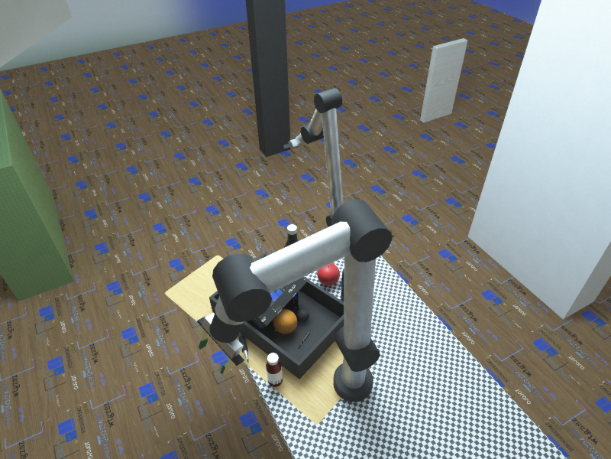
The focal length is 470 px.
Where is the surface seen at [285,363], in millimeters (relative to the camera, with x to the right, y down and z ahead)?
(-59, 393, 1382)

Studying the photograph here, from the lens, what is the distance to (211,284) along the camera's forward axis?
1.64 meters

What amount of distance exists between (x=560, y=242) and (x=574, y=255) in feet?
0.28

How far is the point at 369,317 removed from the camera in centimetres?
109.8

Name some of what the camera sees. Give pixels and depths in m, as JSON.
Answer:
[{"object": "bottle", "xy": [274, 370], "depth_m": 1.300}]

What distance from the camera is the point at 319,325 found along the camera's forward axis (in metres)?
1.51

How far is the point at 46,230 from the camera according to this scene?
7.773ft

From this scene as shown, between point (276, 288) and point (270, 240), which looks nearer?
point (276, 288)

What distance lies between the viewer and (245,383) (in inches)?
85.80

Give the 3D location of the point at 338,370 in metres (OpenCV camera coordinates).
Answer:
(0.096, 0.405, 1.356)

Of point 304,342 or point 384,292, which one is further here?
point 384,292

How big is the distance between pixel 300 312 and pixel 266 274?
67.4cm

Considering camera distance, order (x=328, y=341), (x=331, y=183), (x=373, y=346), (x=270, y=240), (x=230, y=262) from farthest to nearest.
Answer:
(x=270, y=240) → (x=331, y=183) → (x=328, y=341) → (x=373, y=346) → (x=230, y=262)

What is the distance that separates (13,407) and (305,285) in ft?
5.05

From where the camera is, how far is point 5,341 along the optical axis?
2361 millimetres

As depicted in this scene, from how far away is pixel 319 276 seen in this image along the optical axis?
1598 millimetres

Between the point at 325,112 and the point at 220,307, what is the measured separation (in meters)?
0.79

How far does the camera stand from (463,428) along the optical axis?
1.26 meters
